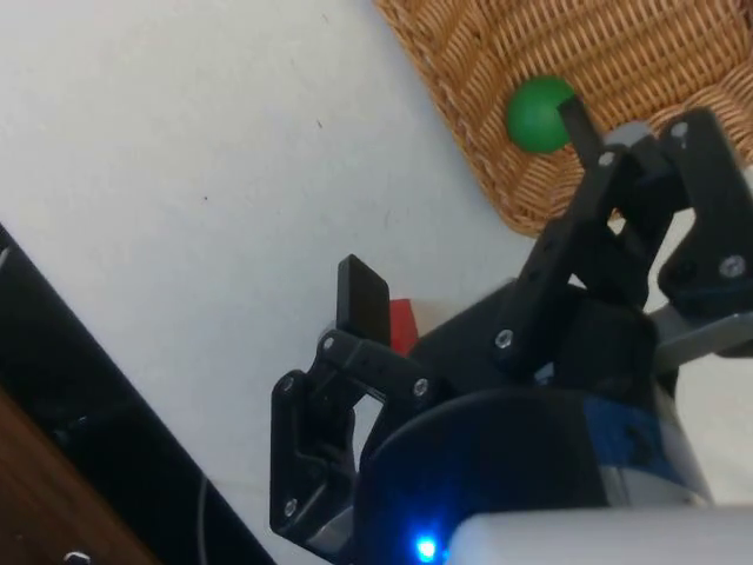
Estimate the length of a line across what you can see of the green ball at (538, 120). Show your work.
Real size ≈ 4.3 cm
Edge pixels: (535, 151), (544, 77)
Size in pixels = √((544 − 535)² + (151 − 77)²) = 75 px
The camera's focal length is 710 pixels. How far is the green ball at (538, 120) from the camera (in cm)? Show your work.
Depth = focal length × real size / size in pixels = 710 × 4.3 / 75 = 40.7 cm
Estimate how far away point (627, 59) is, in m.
0.42
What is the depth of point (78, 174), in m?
0.55
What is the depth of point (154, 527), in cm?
88.6
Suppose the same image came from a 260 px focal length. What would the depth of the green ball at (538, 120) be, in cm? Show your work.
Depth = focal length × real size / size in pixels = 260 × 4.3 / 75 = 14.9 cm
